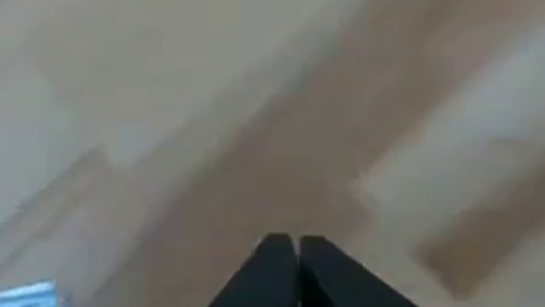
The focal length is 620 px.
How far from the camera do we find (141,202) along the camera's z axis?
0.554 feet

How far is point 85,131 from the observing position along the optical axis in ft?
0.561

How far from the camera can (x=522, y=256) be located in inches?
6.59

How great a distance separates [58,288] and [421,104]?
111 millimetres

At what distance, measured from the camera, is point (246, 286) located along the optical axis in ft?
0.270

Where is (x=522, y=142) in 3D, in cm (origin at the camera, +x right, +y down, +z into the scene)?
(6.7, -0.3, 17.0)

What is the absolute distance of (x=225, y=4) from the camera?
175mm

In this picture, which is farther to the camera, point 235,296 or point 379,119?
point 379,119

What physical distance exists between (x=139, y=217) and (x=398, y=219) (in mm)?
70

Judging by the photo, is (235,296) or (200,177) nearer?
(235,296)

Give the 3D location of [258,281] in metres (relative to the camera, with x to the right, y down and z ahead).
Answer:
(-0.002, 0.017, 0.085)

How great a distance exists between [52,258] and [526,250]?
12.8 cm

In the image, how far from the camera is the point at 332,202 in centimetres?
16.9

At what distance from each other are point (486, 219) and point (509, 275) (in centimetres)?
1.6

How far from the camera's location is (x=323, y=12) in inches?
6.86

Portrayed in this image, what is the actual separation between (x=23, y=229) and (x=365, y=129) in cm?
9.8

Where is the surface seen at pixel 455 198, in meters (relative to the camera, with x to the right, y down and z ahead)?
(0.049, 0.012, 0.169)

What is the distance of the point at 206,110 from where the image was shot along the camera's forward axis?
0.563 ft

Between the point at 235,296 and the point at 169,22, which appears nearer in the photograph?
the point at 235,296

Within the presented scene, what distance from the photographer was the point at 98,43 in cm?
17.4
